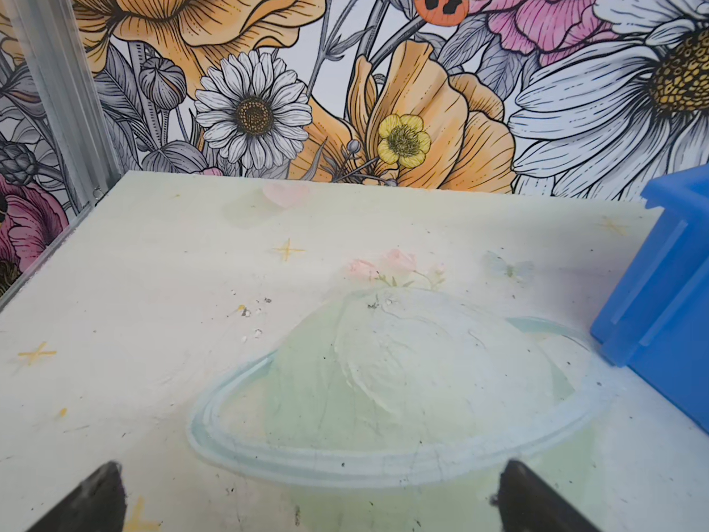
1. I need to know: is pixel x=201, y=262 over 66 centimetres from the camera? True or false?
False.
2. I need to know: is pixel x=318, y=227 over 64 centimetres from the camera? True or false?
False.
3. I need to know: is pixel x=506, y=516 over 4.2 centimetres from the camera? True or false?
True.
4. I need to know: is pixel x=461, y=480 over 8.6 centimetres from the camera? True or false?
True.
